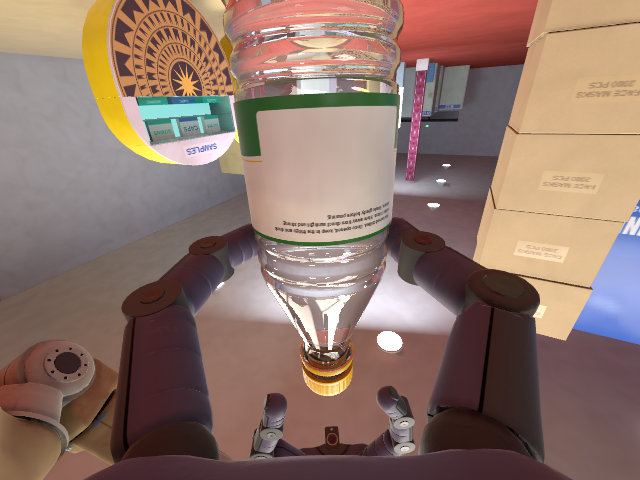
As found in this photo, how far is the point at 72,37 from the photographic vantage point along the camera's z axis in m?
4.16

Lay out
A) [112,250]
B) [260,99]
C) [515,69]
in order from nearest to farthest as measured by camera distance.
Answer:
[260,99], [112,250], [515,69]

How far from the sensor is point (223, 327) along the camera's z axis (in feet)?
14.92

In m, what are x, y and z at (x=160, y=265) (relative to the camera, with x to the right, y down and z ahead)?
(-3.853, 0.616, 6.427)

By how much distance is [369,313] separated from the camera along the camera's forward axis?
4.69 m

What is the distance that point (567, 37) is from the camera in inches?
49.20

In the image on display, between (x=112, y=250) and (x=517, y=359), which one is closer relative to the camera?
(x=517, y=359)

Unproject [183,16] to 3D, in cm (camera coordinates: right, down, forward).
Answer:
(-139.4, -228.3, 271.7)

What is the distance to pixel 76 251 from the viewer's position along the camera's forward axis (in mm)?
6489

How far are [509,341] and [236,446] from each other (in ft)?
12.48

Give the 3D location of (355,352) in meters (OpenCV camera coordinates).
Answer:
(0.531, 1.684, 3.982)

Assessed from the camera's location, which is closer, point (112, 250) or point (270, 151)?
point (270, 151)

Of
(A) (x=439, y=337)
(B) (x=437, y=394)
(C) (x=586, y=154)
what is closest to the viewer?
(B) (x=437, y=394)

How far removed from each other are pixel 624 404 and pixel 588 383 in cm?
32.7

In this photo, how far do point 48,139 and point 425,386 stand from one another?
337.51 inches

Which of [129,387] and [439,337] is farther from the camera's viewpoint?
[439,337]

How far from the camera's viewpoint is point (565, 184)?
1492 mm

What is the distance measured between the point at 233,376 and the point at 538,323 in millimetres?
3565

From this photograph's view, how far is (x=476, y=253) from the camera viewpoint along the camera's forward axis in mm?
2238

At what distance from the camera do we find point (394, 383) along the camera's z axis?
3.53m

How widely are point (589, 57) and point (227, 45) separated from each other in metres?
3.79

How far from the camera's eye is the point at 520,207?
163.6 centimetres

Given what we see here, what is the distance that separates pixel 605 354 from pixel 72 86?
1099.8cm
